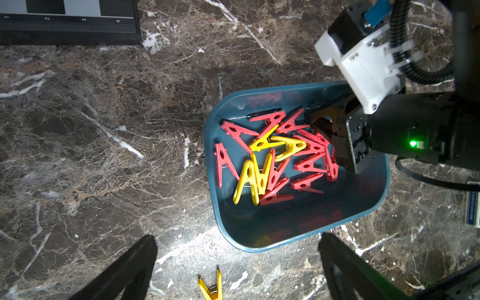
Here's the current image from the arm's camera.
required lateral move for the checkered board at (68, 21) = left
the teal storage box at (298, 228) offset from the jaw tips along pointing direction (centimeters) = 7.6
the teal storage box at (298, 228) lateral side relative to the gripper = right
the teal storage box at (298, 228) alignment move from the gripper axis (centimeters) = 7.5 to the right / 8.6 down
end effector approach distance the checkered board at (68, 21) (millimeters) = 149
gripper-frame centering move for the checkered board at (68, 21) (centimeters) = 17.5 to the left / 11.8 up
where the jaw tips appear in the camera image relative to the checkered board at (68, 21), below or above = below
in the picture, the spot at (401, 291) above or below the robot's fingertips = below
